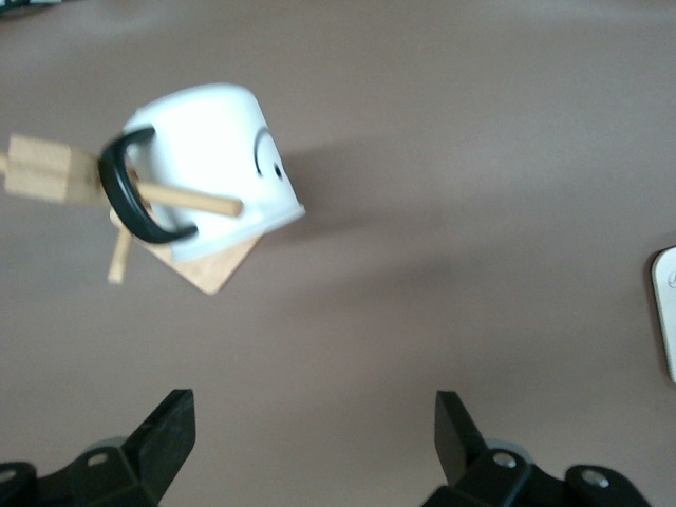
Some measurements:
Q1. How far laterally do the gripper fingers have to travel to be aligned with the cup @ [218, 170]? No need to be exact.
A1. 0.06m left

Q2. In the end effector frame, what up/down move lines me up with the cup @ [218, 170]? No need to be exact.
A2. 0.11m up

Q3. Give me the range from the camera to the cup @ [218, 170]. No need to be exact.
A3. Roughly 0.23m

